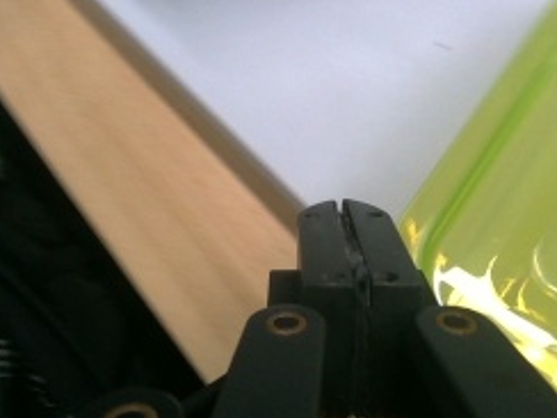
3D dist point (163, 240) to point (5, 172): 15.1 centimeters
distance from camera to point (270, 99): 18.5 centimeters
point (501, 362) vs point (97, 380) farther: Point (97, 380)
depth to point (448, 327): 6.8 centimeters
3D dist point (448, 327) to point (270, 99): 13.3 centimeters
